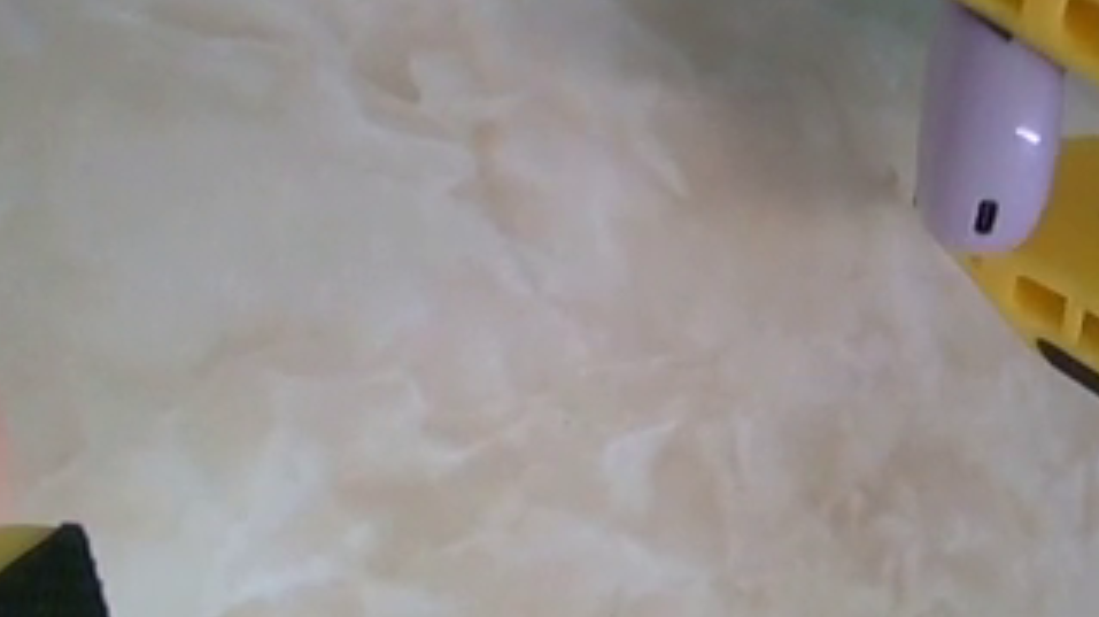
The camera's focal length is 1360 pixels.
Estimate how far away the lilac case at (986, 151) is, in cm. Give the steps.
Physical size ~ 3.4 cm
Edge pixels: (973, 248), (1003, 37)
Size in the image = sqrt((1003 - 973)**2 + (248 - 37)**2) = 213 px
Distance from the camera = focal length * physical size / size in the image = 1360 * 3.4 / 213 = 21.7 cm
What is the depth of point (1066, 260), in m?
0.231
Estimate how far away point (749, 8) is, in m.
0.329
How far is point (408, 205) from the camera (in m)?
0.233
